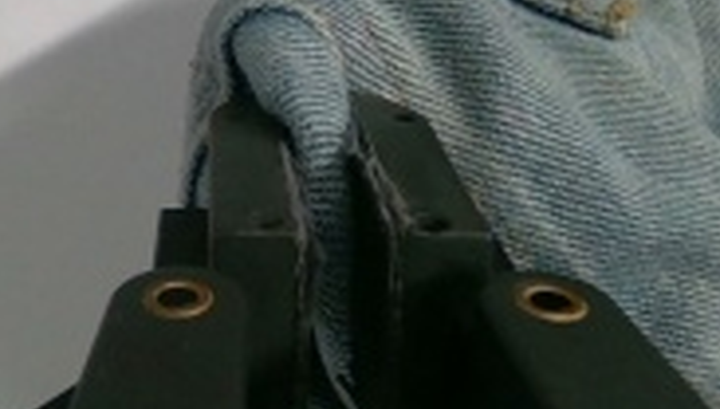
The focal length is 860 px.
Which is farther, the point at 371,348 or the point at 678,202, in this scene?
the point at 678,202

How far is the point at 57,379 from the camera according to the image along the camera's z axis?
0.17 metres

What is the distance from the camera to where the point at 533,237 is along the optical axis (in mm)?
109

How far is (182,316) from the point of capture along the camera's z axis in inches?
2.72

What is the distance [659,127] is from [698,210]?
12mm

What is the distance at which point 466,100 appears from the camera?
0.11 metres

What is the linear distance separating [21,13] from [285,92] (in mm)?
135

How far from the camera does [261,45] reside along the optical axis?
0.341 ft

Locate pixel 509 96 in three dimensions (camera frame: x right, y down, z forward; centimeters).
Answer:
(1.8, -1.4, 10.9)

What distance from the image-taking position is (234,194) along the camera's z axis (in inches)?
3.35

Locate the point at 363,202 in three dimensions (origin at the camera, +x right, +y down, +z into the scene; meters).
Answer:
(0.000, 0.000, 0.091)

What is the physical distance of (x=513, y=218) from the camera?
0.11m

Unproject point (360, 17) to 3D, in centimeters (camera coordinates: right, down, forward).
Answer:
(0.0, -2.5, 11.2)

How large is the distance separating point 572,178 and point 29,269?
0.12 m

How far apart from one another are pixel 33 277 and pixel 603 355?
0.445 feet

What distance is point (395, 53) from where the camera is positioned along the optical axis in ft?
0.37

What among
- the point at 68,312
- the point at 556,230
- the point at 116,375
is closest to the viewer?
the point at 116,375

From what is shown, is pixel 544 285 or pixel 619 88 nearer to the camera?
pixel 544 285

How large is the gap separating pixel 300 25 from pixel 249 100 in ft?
0.04

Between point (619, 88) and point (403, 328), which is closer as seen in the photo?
point (403, 328)

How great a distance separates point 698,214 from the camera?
0.380 feet

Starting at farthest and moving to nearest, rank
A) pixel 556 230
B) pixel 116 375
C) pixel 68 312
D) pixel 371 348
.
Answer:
1. pixel 68 312
2. pixel 556 230
3. pixel 371 348
4. pixel 116 375

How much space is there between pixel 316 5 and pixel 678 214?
5.3 cm
